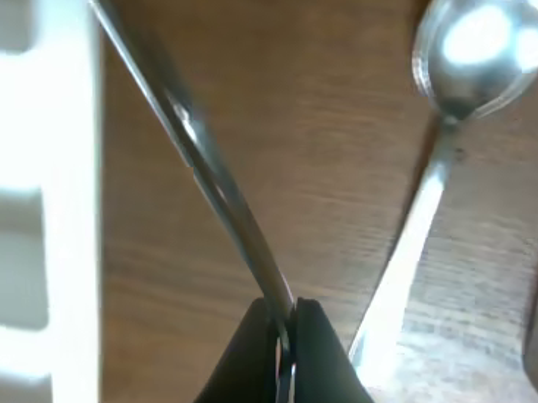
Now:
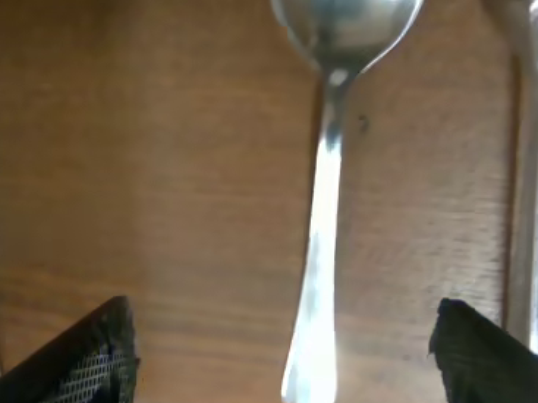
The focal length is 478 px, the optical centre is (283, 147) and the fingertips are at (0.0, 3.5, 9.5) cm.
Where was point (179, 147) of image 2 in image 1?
[307, 156]
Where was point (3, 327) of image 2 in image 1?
[110, 294]
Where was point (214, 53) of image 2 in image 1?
[352, 85]
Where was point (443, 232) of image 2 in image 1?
[500, 243]
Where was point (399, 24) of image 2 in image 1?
[511, 90]
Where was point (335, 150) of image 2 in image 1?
[435, 173]
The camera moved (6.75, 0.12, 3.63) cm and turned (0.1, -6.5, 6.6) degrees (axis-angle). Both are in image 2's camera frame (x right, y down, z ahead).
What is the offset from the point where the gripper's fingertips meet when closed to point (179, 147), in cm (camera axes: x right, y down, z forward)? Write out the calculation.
In image 1: (307, 156)
Lens distortion: small
Corrected for the turn = (307, 156) rotated by (-0.1, 6.5, -6.6) degrees = (363, 151)
Parallax in x = 363 − 179 = 184 px
Pixels from centre = 363 − 283 = 80 px
Depth = (focal length × move right − pixels from centre × move ahead) ÷ parallax = (478 × 6.75 − 80 × 3.63) ÷ 184 = (3226.5 − 290.4) ÷ 184 = 2936.1 ÷ 184 = 16.0 cm
Right of the camera = (x − centre x) × depth ÷ focal length = (179 − 283) × 16.0 ÷ 478 = -3.5 cm
Down from the camera = (y − centre y) × depth ÷ focal length = (147 − 147) × 16.0 ÷ 478 = 0.0 cm
Offset = (right, down, depth) − fingertips = (-3.5, 0.0, 16.0) − (0.0, 3.5, 9.5) = (-3.5, -3.5, 6.5) cm
Between the fingers? no
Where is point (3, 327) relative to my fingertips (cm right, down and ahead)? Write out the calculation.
In image 1: (110, 294)
Lens distortion: small
Corrected for the turn = (110, 294) rotated by (-0.1, 6.5, -6.6) degrees = (186, 306)
Parallax in x = 186 − 3 = 183 px
Pixels from centre = 186 − 283 = -97 px
Depth = (focal length × move right − pixels from centre × move ahead) ÷ parallax = (478 × 6.75 − (-97) × 3.63) ÷ 183 = (3226.5 − (-352.11)) ÷ 183 = 3578.61 ÷ 183 = 19.6 cm
Right of the camera ≈ -11.6 cm
Down from the camera ≈ 7.5 cm
Offset = (right, down, depth) − fingertips = (-11.6, 7.5, 19.6) − (0.0, 3.5, 9.5) = (-11.6, 4.0, 10.1) cm
Between the fingers? no
